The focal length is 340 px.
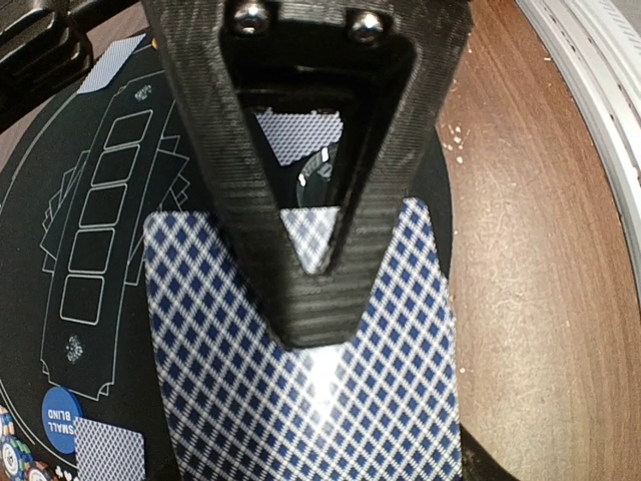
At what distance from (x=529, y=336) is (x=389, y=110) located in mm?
144

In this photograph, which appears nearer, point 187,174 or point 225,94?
point 225,94

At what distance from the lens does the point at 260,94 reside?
0.076 meters

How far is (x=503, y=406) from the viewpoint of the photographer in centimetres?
14.0

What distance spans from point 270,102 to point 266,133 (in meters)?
0.133

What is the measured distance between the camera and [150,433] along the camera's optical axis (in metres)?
0.157

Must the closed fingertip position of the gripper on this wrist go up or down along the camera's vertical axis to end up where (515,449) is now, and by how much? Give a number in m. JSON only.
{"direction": "down", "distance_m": 0.046}

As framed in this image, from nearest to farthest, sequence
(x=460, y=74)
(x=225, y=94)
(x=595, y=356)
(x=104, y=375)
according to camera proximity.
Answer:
(x=225, y=94), (x=595, y=356), (x=104, y=375), (x=460, y=74)

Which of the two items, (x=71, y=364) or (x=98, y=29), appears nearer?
(x=71, y=364)

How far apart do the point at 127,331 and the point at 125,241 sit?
2.41 inches

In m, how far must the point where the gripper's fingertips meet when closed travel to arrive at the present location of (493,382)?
0.095

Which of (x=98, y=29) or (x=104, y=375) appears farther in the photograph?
(x=98, y=29)

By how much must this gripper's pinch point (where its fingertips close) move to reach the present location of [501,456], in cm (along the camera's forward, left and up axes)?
(3.8, -8.4, -4.9)

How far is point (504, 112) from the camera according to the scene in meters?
0.190

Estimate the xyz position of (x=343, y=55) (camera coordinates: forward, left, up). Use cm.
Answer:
(6.0, -0.3, 3.9)

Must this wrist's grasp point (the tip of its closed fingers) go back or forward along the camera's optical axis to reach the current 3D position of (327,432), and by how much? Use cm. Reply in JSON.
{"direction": "back", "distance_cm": 3.5}

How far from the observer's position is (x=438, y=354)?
0.209 ft

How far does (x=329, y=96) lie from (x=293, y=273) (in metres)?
0.048

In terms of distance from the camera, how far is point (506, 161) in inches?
7.06

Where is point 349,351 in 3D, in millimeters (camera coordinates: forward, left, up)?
(62, -4, -19)

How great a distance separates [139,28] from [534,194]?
0.443 metres

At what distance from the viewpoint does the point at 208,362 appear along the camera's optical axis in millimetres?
56

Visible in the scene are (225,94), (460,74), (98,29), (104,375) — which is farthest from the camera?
(98,29)

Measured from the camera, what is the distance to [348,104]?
82 millimetres

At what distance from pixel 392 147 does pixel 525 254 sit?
0.139m

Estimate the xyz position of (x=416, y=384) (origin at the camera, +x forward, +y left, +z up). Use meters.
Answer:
(0.062, -0.017, -0.027)

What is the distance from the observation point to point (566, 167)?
0.565ft
